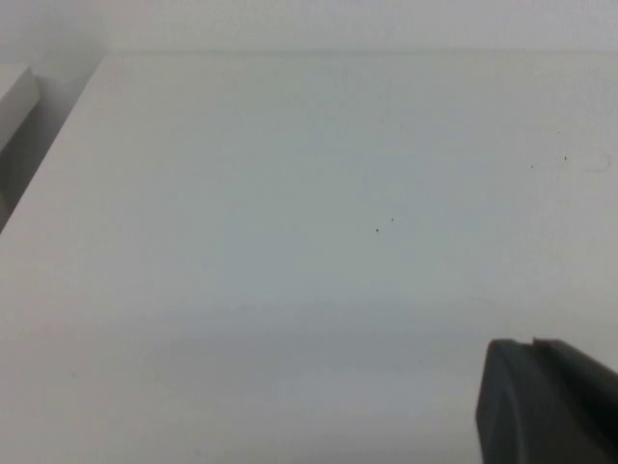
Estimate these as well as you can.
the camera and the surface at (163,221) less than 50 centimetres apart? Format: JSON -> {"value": true}
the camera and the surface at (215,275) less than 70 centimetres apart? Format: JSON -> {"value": true}
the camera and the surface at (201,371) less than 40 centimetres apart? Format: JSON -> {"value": true}
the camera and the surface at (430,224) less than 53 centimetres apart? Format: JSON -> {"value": true}
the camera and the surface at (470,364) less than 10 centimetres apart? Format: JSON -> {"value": false}
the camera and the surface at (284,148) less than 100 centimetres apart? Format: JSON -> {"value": true}
